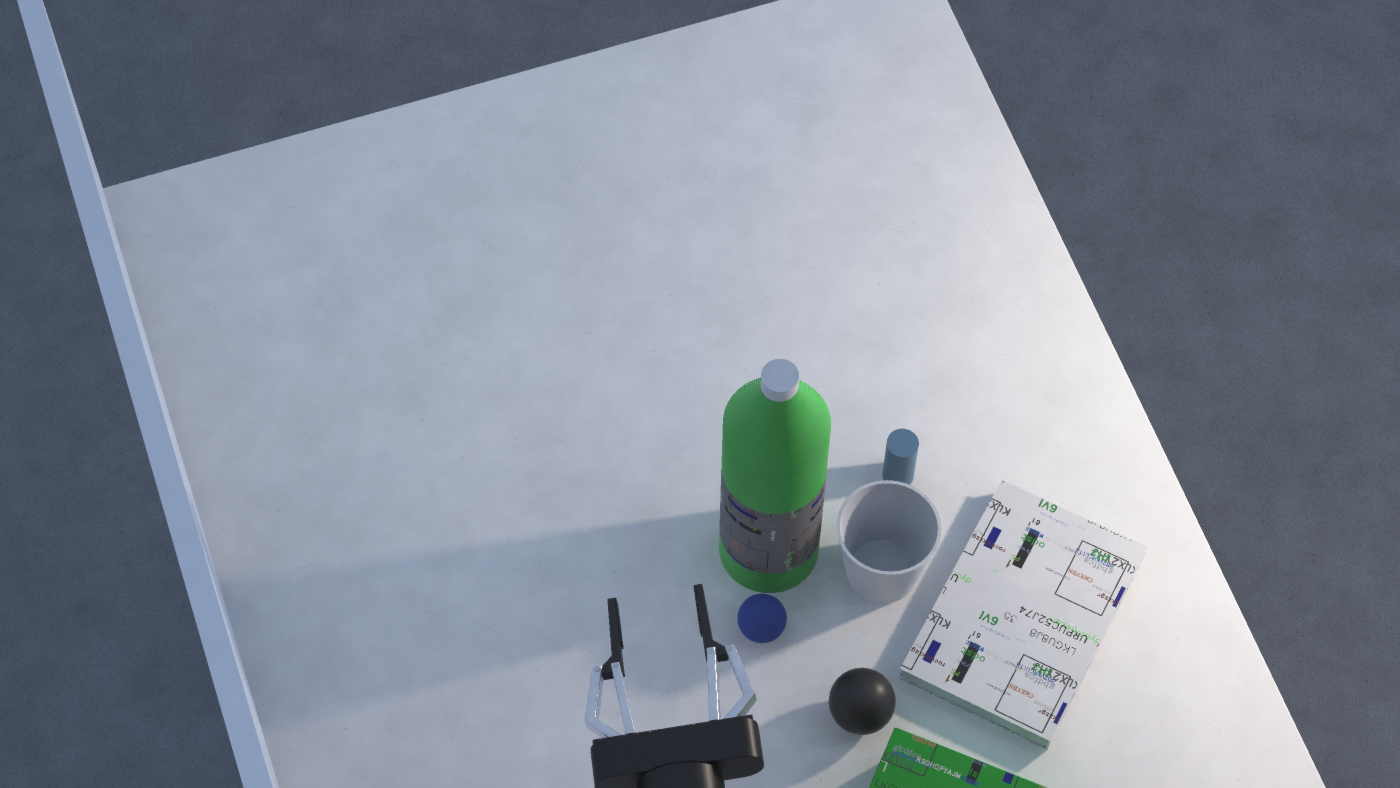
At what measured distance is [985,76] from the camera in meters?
3.776

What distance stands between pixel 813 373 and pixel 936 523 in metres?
0.233

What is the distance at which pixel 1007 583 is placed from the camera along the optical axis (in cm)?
248.9

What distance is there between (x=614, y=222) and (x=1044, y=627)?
0.567 meters

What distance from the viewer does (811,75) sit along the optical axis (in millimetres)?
2772

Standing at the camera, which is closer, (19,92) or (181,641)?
(181,641)

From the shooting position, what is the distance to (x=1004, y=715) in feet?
7.971

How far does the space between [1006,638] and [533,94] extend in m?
0.718

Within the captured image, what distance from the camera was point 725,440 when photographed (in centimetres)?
232.1

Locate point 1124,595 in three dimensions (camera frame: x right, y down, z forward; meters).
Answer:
(0.370, 0.176, 2.497)

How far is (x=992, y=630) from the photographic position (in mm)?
2467

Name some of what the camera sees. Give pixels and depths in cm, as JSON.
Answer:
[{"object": "cylinder", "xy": [900, 456], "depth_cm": 250.2}]

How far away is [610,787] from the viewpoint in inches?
87.32

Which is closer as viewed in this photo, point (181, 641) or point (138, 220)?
point (138, 220)

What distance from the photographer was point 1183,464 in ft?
11.479

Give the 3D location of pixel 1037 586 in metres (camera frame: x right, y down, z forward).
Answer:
(0.293, 0.167, 2.488)

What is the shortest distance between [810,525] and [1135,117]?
4.879 ft

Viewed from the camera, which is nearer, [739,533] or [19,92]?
[739,533]
